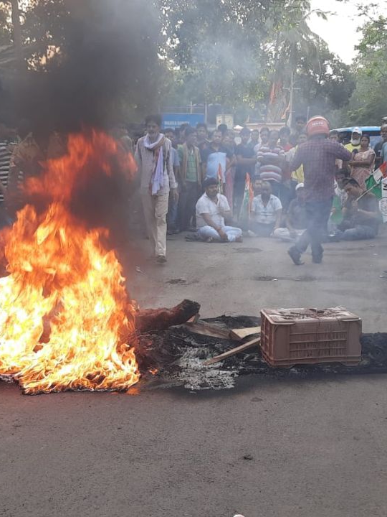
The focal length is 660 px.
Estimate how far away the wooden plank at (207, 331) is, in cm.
552.0
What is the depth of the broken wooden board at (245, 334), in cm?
529.7
